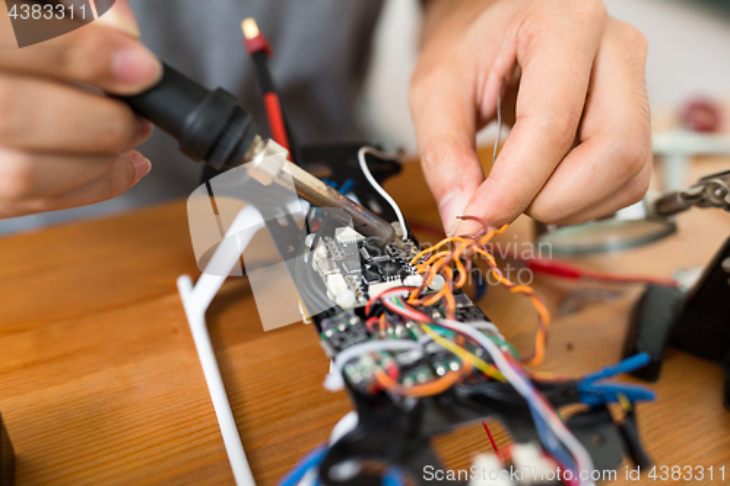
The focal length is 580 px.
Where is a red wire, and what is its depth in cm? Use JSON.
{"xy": [589, 273], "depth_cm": 31.5}
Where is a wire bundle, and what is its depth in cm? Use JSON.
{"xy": [470, 364], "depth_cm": 17.5}
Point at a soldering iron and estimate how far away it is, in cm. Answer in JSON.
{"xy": [240, 143], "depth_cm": 19.2}
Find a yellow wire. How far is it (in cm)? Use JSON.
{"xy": [465, 355], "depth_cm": 17.6}
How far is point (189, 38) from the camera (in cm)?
39.6
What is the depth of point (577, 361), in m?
0.260
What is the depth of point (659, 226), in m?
0.345
